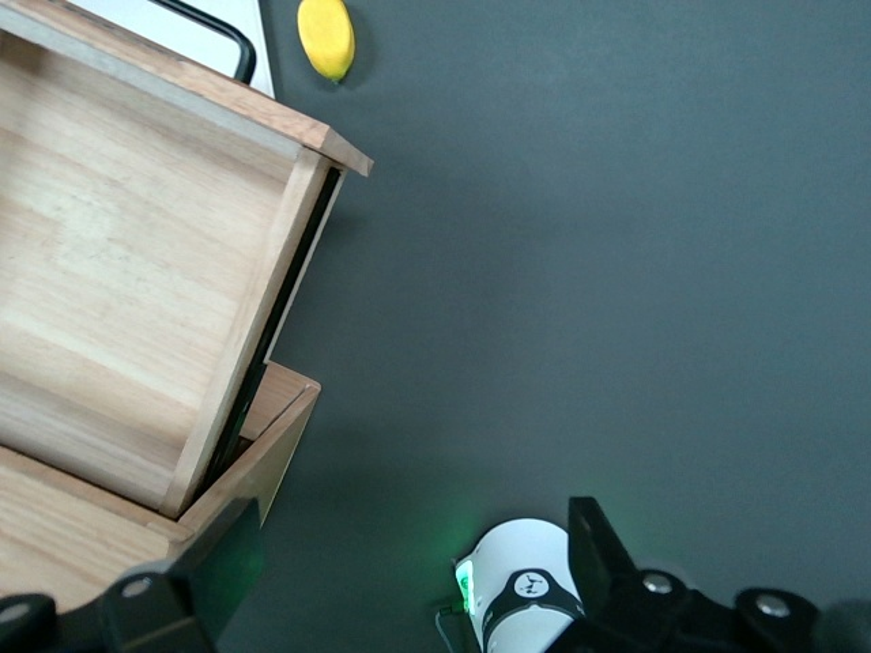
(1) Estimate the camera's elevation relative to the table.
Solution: around 62.0 centimeters
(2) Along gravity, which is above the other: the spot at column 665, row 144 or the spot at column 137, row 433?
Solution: the spot at column 137, row 433
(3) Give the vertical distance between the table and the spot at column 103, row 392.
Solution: around 24.1 centimeters
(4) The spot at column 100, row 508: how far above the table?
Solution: around 32.9 centimeters
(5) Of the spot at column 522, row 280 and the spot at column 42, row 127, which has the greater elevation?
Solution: the spot at column 42, row 127
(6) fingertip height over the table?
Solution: around 48.2 centimeters
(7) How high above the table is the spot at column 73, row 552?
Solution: around 33.5 centimeters
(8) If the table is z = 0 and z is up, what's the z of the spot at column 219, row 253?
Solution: around 23.8 centimeters
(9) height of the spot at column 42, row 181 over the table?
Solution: around 23.3 centimeters
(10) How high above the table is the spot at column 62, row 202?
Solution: around 23.3 centimeters
